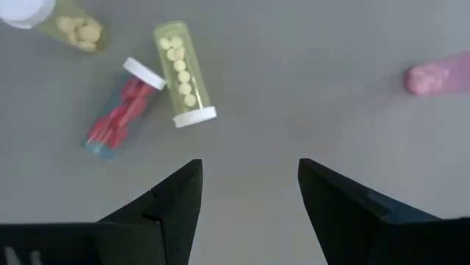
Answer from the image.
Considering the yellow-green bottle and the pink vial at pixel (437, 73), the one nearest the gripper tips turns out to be the yellow-green bottle.
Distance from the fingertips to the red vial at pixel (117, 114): 3.8 in.
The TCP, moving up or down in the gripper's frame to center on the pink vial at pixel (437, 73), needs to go 1.4 in up.
